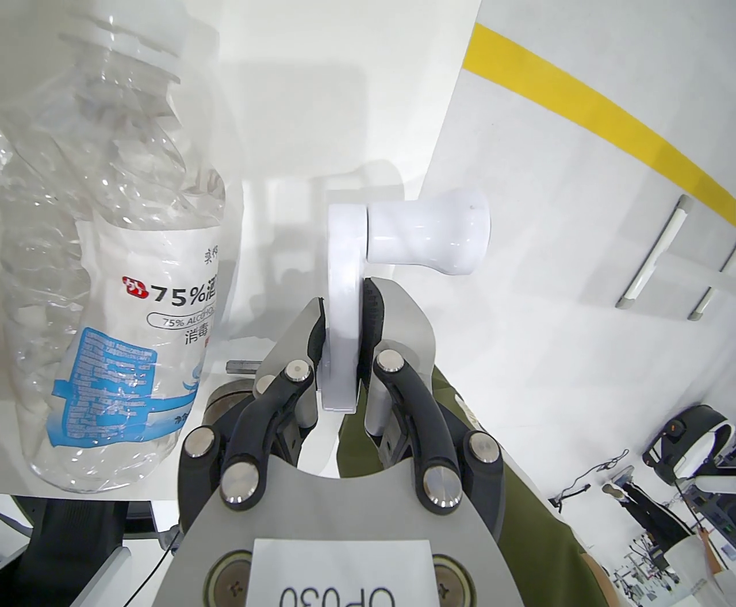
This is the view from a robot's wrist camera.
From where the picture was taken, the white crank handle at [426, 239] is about 10.2 cm away.
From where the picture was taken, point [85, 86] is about 9.4 cm away.
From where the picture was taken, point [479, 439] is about 7.0 cm away.
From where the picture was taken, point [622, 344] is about 135.2 cm away.
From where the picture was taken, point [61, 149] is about 10.0 cm away.
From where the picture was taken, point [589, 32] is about 68.2 cm away.
